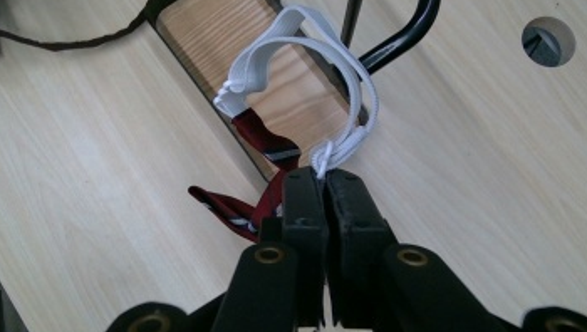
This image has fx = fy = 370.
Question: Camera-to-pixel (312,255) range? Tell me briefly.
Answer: Somewhere near 0.076 m.

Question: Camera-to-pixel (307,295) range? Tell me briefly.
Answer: Somewhere near 0.076 m.

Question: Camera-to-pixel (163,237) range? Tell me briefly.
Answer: Somewhere near 0.304 m.

